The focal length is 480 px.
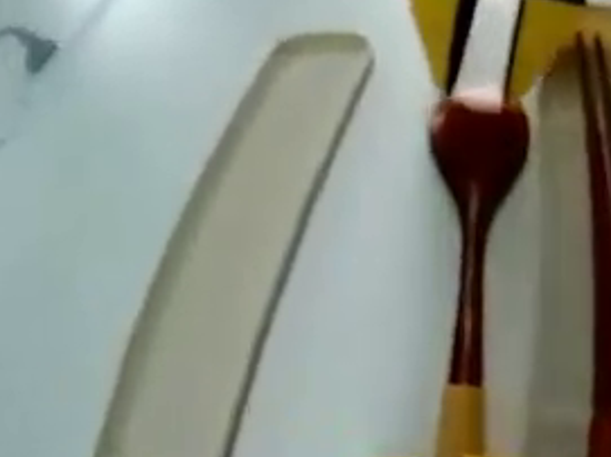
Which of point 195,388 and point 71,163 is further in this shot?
point 71,163

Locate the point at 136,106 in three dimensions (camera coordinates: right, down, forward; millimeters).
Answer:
(-105, -72, 267)

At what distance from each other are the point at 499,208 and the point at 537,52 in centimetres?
5.8

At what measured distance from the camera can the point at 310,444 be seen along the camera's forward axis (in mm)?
141

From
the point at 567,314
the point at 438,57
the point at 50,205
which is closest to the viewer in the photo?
the point at 567,314

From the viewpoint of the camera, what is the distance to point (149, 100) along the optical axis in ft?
0.869

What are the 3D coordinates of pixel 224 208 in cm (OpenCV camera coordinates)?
(-3.5, -0.9, 20.0)

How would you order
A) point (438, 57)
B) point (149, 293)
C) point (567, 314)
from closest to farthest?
point (567, 314) < point (438, 57) < point (149, 293)

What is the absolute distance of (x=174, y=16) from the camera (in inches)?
12.41

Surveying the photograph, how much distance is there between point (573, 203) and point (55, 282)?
9.43 inches

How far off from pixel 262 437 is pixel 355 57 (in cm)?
17.7

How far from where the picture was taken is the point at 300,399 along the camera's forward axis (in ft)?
0.489

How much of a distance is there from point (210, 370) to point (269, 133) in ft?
0.350

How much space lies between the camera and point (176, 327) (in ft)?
0.587

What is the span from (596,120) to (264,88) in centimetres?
15.7

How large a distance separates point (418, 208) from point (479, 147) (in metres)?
0.032

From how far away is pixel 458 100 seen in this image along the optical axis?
0.598 ft

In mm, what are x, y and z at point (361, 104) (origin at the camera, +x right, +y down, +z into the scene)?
(24, -56, 207)

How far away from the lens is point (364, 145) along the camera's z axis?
0.636ft

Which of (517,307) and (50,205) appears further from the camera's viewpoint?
(50,205)

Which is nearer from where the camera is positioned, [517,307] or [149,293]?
[517,307]

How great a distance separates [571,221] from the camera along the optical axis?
0.147m

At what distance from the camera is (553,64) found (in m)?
0.187
